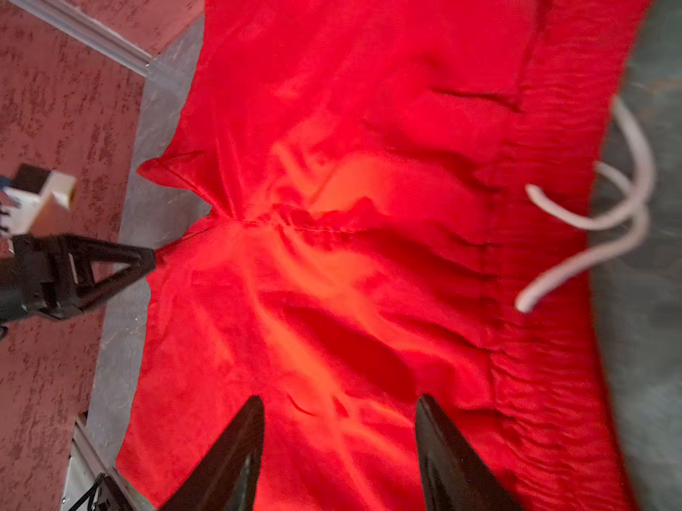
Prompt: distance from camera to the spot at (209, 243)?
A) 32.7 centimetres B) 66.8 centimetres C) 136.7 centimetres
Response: A

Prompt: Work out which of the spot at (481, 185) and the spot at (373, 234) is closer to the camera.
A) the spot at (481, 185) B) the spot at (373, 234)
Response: A

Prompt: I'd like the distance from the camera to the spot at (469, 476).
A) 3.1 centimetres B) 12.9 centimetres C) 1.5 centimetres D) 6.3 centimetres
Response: D

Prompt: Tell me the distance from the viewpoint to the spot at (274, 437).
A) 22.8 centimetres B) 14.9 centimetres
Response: A

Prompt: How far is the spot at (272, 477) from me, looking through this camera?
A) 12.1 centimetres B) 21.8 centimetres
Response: B

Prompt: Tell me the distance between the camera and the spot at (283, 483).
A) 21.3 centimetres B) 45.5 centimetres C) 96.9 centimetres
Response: A

